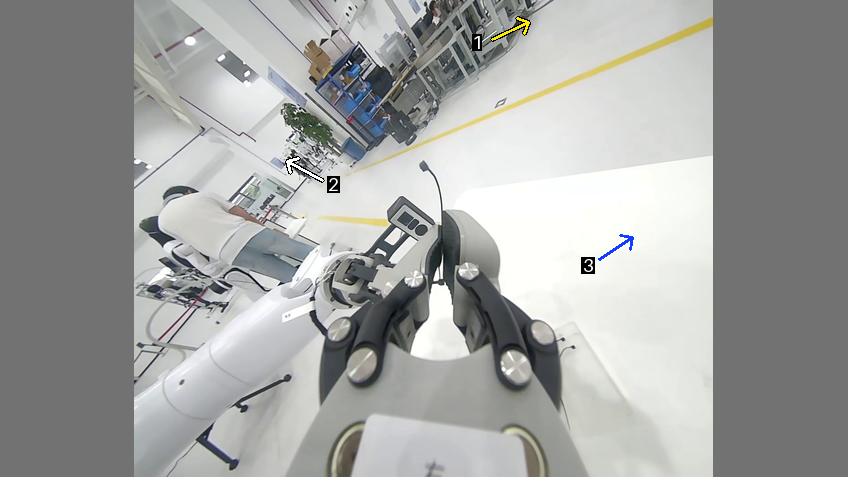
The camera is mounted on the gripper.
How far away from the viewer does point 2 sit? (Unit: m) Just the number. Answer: 5.76
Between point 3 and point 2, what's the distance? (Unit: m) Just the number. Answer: 7.41
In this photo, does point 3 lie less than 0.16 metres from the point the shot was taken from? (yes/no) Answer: no
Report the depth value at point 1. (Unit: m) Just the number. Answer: 3.17
